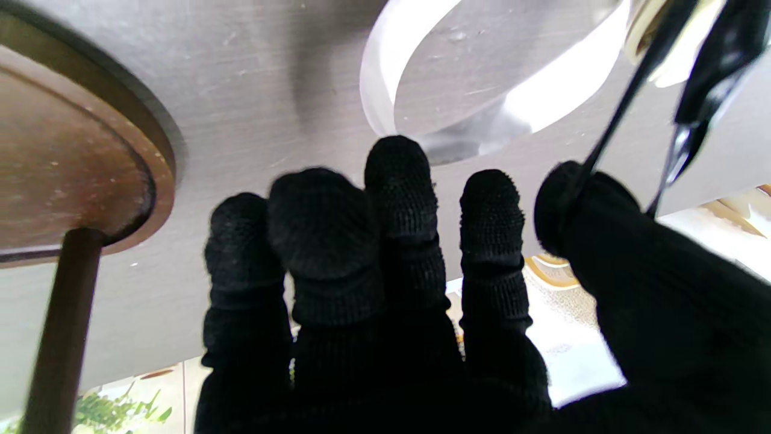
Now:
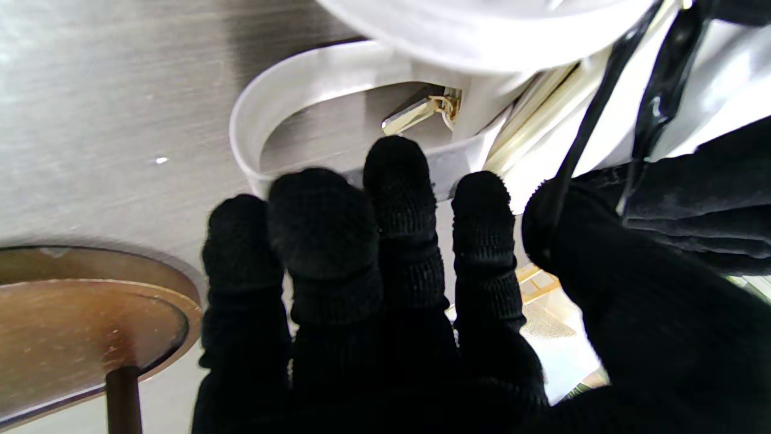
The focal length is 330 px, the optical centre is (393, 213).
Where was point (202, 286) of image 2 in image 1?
[177, 139]
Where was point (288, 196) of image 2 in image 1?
on the gripper
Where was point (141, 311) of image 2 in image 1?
[84, 138]
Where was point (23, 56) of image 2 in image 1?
out of view
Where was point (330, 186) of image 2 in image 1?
on the gripper
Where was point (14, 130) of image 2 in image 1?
out of view
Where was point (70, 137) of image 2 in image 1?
out of view
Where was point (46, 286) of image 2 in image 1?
out of view
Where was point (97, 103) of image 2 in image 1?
out of view
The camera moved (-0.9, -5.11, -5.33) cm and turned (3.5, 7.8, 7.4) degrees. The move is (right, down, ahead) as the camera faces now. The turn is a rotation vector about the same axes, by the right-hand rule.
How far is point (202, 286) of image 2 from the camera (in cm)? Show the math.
Same point in image 1: (177, 139)
Lens distortion: small
With the camera's turn undone = (177, 139) rotated by (-3.5, -7.8, -7.4) degrees = (101, 187)
Disparity in x = 101 - 202 = -101 px
Pixels from centre = 101 - 393 = -292 px
Depth = (focal length × move right - pixels from centre × move ahead) / disparity = (330 × (-0.9) - (-292) × (-5.33)) / (-101) = (-297 - 1556.36) / (-101) = -1853.36 / (-101) = 18.4 cm
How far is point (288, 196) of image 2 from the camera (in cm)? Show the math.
Same point in image 1: it moves with the camera, so can't triangulate
Depth by eye ≈ 6.2 cm
